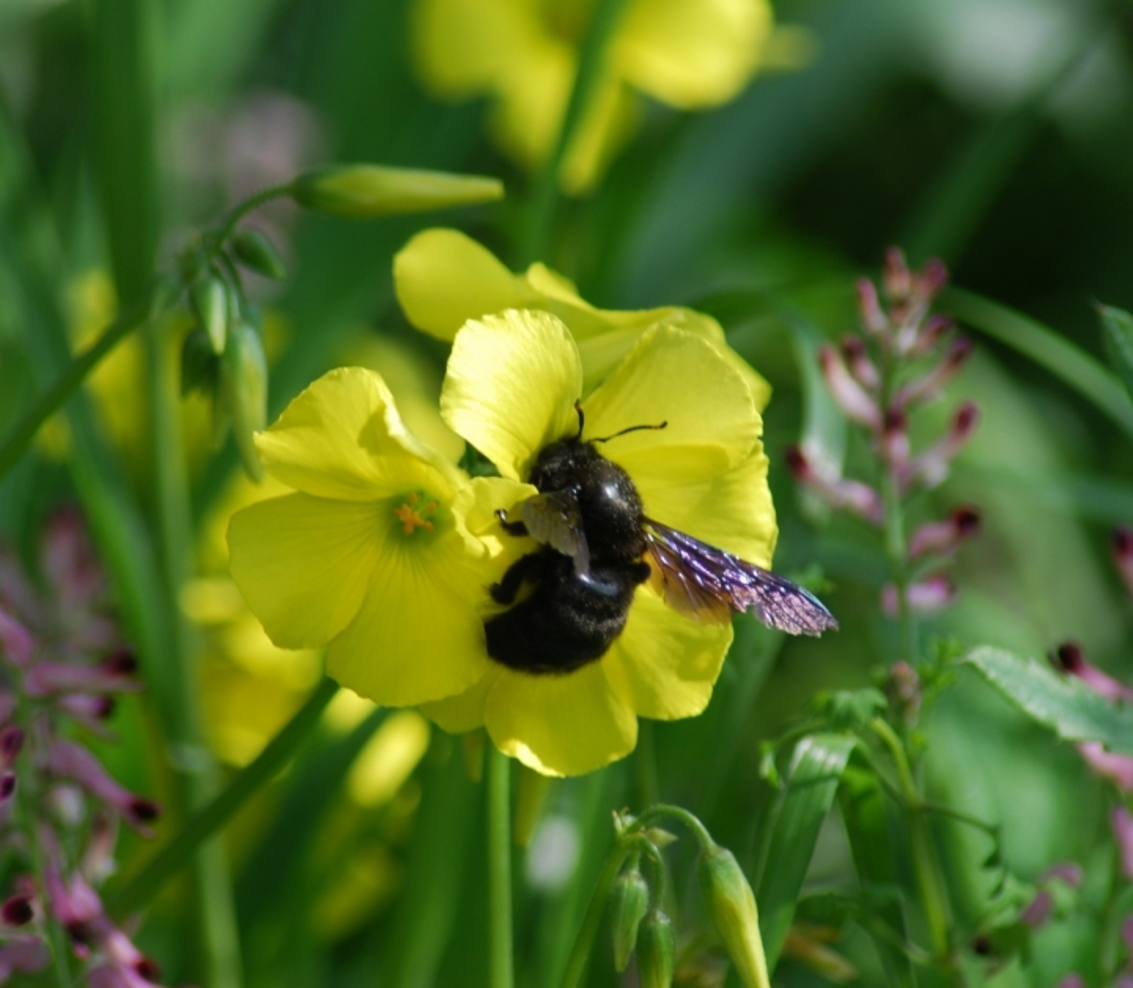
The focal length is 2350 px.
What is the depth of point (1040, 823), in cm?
28.0
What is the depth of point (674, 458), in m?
0.216
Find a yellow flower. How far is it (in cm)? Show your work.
Pixel: (672, 488)
Edge pixels: (600, 765), (647, 331)
Size in pixels = √((647 − 600)² + (765 − 331)²) = 437 px
Real size ≈ 4.0 cm
Depth = focal length × real size / size in pixels = 2350 × 4.0 / 437 = 21.5 cm
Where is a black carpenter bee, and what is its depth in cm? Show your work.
Pixel: (614, 567)
Edge pixels: (516, 560), (828, 611)
Size in pixels = √((828 − 516)² + (611 − 560)²) = 316 px
Real size ≈ 2.9 cm
Depth = focal length × real size / size in pixels = 2350 × 2.9 / 316 = 21.6 cm
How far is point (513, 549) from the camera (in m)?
0.222
